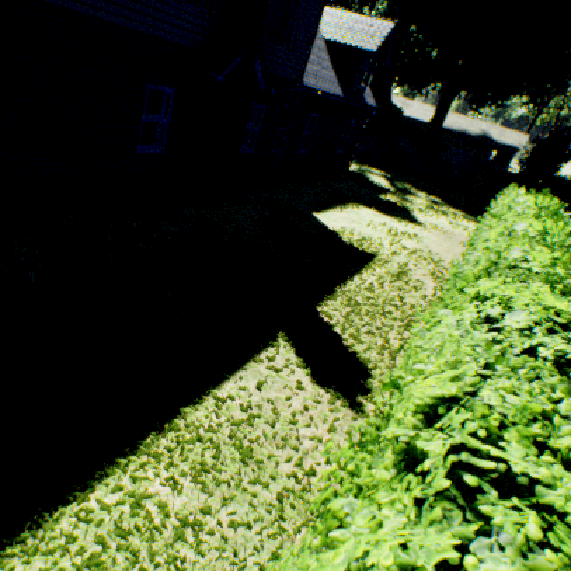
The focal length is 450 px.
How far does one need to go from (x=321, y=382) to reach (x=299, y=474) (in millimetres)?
1963

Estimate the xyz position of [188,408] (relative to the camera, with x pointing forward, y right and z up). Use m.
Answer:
(5.26, -1.20, -1.52)

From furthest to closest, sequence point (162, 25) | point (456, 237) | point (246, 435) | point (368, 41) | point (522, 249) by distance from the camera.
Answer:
point (368, 41)
point (456, 237)
point (162, 25)
point (522, 249)
point (246, 435)

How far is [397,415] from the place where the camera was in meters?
3.44

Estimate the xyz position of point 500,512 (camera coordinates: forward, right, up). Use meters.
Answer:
(2.19, 1.01, -1.09)

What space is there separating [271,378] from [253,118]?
1183 centimetres

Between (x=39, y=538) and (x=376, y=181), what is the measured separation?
2485 centimetres

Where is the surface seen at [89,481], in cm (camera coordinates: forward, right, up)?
(392, -186, -186)

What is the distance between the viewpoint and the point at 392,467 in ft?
11.8

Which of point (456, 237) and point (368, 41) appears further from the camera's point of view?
point (368, 41)

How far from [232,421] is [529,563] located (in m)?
3.84

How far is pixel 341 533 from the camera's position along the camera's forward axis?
6.99ft

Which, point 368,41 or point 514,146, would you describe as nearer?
point 368,41

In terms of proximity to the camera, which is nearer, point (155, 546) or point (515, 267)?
point (155, 546)

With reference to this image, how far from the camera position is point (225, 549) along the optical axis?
12.6 feet

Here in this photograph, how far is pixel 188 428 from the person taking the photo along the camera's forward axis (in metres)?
4.95

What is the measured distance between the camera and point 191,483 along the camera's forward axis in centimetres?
440

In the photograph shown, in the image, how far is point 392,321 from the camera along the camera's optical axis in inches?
373

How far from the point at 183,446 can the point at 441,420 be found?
2921 mm

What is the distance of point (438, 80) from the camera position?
67.5 m

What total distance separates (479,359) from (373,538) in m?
2.10

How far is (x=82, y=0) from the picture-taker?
8290mm

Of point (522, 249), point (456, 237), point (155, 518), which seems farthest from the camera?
point (456, 237)
